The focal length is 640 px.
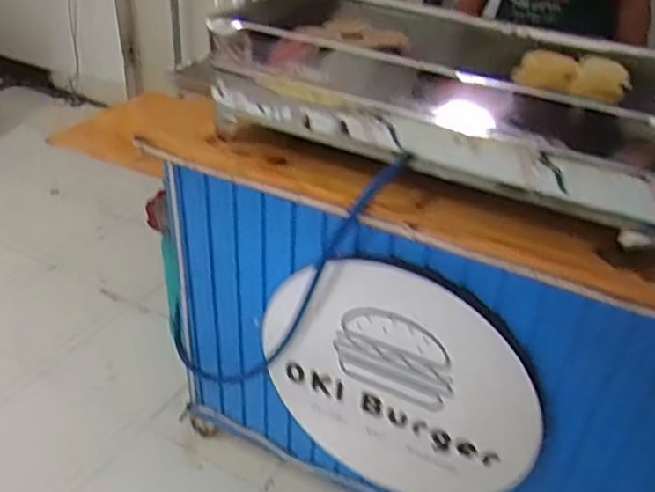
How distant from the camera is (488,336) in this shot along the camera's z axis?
41.47 inches

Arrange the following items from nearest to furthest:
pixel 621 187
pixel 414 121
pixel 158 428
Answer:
pixel 621 187 → pixel 414 121 → pixel 158 428

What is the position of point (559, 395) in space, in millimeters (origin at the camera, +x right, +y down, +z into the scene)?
(415, 268, 1137)

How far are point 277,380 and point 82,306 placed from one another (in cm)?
100.3

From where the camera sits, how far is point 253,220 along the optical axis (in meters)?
1.240

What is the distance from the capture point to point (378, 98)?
975mm

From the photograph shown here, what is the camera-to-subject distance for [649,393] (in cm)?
100.8

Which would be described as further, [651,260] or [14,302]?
[14,302]

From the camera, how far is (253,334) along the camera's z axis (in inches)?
54.83

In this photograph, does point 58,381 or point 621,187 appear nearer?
point 621,187

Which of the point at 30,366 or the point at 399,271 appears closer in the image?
the point at 399,271

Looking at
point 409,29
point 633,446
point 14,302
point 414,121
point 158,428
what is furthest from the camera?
point 14,302

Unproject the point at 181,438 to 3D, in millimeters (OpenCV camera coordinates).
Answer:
(-387, 513, 1696)

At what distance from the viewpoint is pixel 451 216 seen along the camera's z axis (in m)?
1.020

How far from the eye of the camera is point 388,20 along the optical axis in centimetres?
137.7

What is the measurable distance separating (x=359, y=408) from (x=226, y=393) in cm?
40.3

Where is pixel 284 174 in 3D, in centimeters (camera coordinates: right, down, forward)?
(-7.2, -12.1, 109.8)

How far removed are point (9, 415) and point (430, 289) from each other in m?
1.358

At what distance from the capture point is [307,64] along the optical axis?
39.99 inches

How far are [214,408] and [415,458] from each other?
1.797 feet

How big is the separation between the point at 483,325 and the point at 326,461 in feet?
2.003

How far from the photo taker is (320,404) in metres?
1.346

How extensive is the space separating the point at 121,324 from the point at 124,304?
0.073 m
